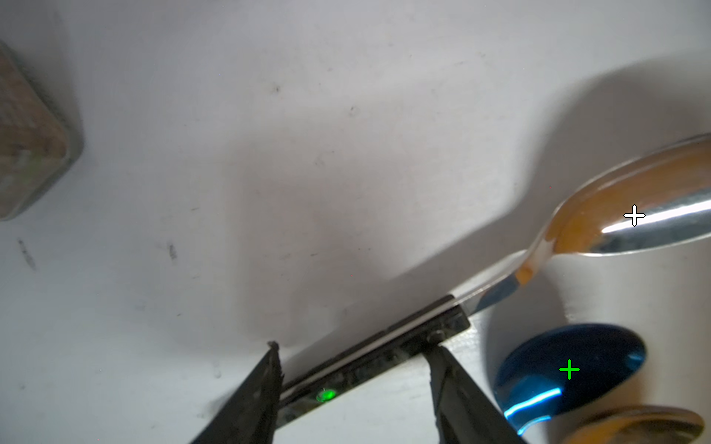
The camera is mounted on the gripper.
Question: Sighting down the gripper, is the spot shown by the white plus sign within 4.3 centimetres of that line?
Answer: no

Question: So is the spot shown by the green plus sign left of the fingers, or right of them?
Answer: right

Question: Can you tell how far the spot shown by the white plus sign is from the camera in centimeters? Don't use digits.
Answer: eight centimetres

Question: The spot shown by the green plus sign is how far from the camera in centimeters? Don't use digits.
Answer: eight centimetres

